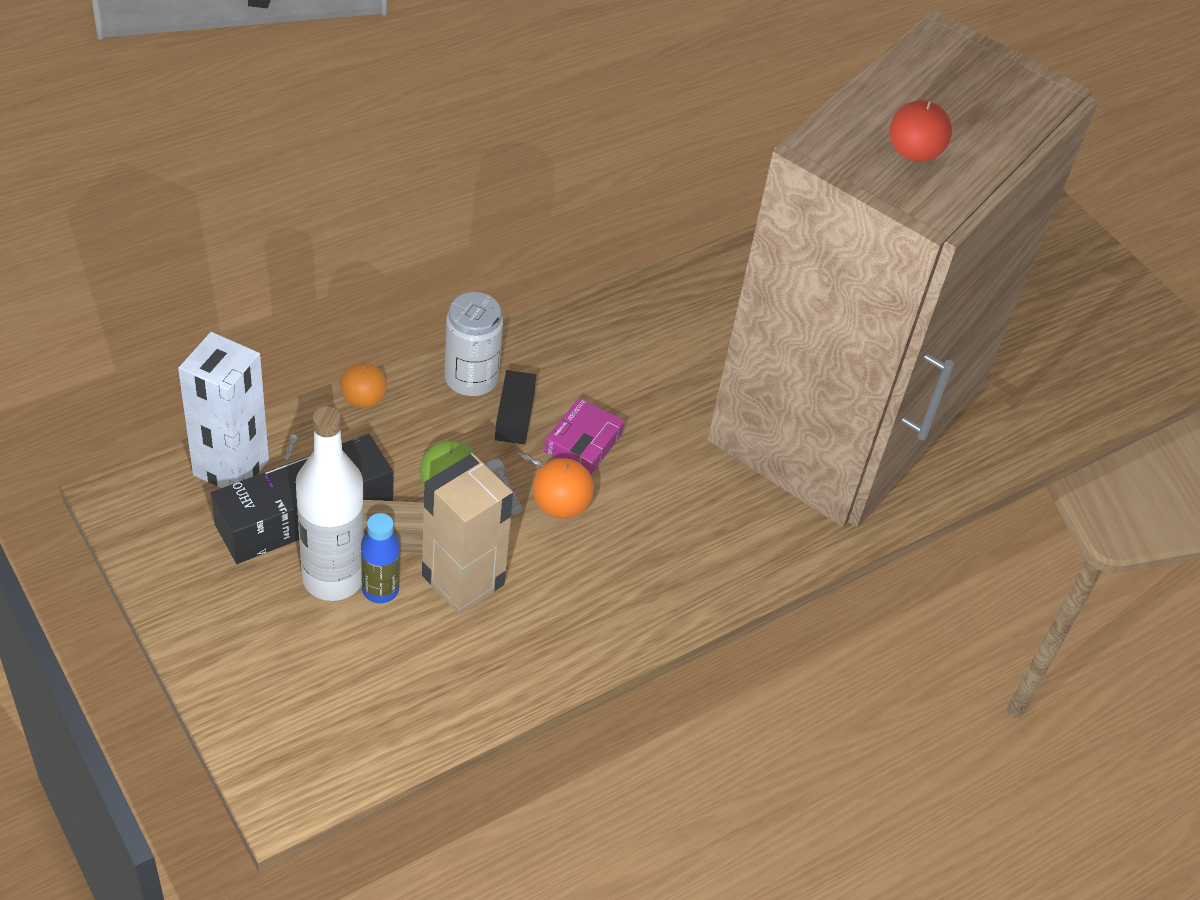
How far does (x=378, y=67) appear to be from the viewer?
3.775 meters

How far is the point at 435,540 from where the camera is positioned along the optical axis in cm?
203.9

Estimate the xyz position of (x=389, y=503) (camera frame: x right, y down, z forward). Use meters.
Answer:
(-0.260, 0.066, 2.128)

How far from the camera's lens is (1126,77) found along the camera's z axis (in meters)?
4.013

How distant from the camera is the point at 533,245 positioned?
136.59 inches

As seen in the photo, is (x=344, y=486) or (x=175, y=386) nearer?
(x=344, y=486)

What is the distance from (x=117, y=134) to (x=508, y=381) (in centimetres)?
163.7

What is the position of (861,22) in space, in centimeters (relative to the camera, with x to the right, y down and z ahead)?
(61.5, -100.6, 404.9)

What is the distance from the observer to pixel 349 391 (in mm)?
2250

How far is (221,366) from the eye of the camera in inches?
80.23

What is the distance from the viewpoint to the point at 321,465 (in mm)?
1922

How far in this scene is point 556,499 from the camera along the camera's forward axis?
2.153 meters

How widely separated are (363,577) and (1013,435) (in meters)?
0.920

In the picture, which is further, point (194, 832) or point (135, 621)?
point (194, 832)

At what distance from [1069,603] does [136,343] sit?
1.737m

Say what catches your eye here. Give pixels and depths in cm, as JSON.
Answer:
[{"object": "box", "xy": [584, 435], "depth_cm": 225.6}]

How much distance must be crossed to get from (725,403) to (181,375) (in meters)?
0.689

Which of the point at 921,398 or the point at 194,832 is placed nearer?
the point at 921,398
